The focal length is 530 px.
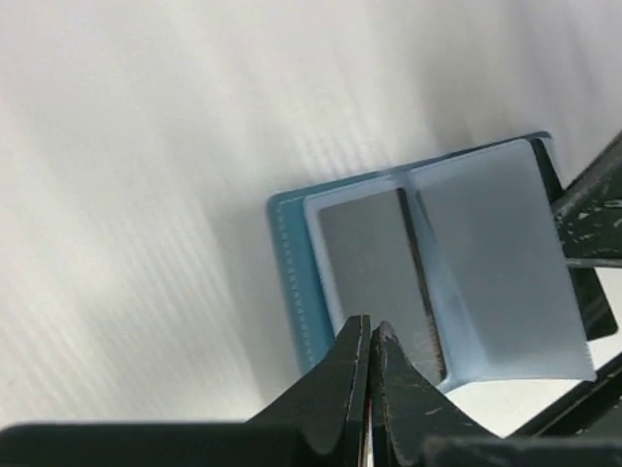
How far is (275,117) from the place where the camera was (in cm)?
21.5

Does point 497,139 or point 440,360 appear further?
point 497,139

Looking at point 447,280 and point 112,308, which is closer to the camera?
point 112,308

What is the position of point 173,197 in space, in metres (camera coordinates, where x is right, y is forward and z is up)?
(-0.051, 0.204, 0.013)

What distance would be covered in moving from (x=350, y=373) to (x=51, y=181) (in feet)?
0.468

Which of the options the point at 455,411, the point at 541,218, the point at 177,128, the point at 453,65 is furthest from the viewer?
the point at 453,65

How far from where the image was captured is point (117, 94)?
20.0cm

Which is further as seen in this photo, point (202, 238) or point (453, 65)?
point (453, 65)

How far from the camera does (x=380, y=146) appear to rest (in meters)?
0.227

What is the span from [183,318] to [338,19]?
137mm

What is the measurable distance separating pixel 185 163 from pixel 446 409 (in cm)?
15.2

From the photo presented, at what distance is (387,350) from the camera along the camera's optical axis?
4.47 inches

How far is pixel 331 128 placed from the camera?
22.1 centimetres

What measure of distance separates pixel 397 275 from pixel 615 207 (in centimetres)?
8.6

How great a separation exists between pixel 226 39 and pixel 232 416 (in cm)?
14.7

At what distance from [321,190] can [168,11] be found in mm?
87

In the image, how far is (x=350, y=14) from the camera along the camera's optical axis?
22.5 cm

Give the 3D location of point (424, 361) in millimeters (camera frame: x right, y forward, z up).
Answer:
(49, 219, -55)

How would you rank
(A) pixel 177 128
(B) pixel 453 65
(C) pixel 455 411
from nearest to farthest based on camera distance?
1. (C) pixel 455 411
2. (A) pixel 177 128
3. (B) pixel 453 65

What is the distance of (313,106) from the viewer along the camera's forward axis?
220 millimetres

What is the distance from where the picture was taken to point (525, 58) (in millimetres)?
248

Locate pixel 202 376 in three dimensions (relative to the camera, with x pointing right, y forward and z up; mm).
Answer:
(-42, 205, -55)

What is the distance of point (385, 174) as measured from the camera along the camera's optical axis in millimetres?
225
